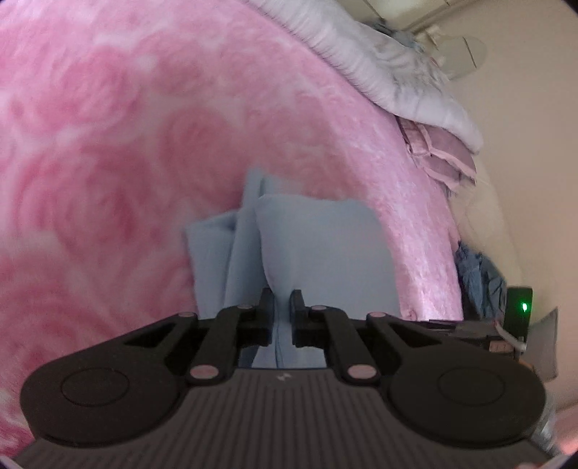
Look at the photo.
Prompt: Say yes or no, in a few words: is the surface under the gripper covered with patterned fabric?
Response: Yes, it is.

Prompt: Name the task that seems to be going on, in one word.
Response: folding

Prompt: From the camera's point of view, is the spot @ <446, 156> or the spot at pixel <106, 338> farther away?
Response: the spot @ <446, 156>

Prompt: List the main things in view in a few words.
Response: black gripper, light blue garment, pink floral blanket, white bedding

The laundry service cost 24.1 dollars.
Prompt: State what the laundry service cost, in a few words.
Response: 24.1 dollars

